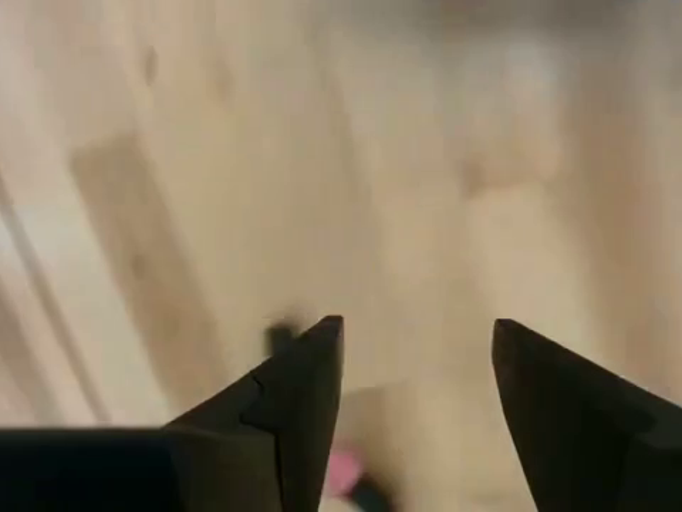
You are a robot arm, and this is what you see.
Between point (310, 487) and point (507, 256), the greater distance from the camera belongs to point (507, 256).
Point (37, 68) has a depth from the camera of 21.3 cm.
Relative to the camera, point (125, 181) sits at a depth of 22.0 cm.
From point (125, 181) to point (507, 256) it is 18.0 cm.
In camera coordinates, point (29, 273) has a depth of 23.7 cm.
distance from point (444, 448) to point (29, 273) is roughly 22.6 cm
